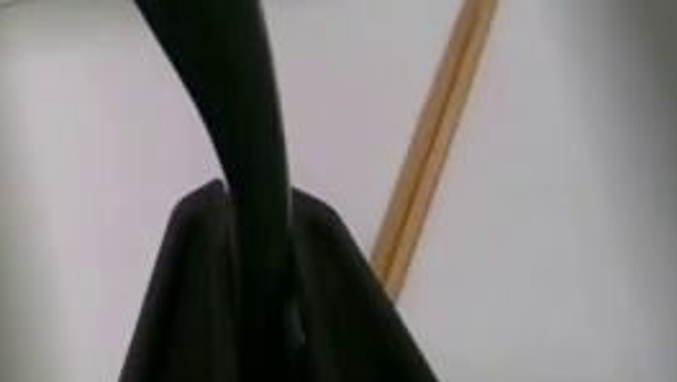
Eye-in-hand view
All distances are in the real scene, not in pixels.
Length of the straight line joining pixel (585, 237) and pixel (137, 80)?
Straight line: 17.0 centimeters.
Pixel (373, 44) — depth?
31.6 centimeters.
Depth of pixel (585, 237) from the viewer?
Looks like 30.6 centimeters.
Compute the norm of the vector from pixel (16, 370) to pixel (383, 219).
I'd say 14.0 centimeters.
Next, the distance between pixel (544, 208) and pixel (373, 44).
8.5 centimeters
